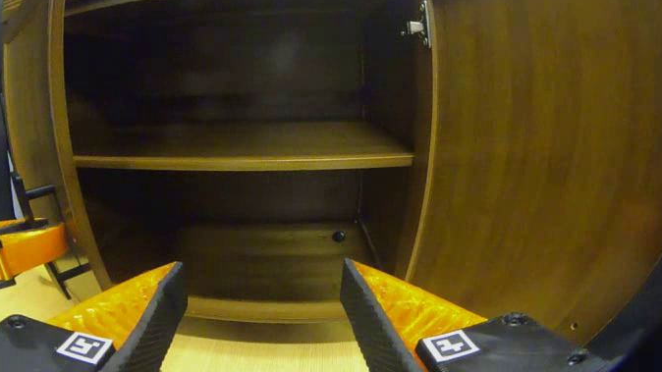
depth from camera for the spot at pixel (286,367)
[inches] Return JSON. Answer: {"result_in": 13.8}
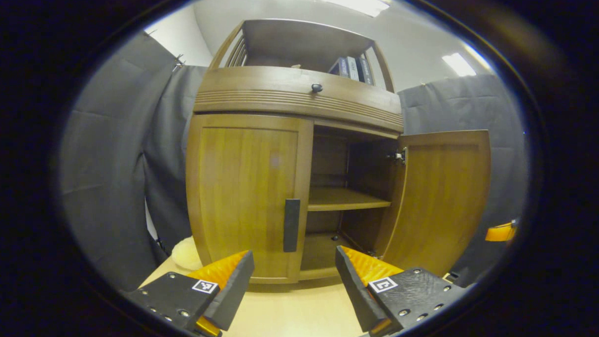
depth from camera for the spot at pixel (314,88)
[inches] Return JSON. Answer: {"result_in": 7.7}
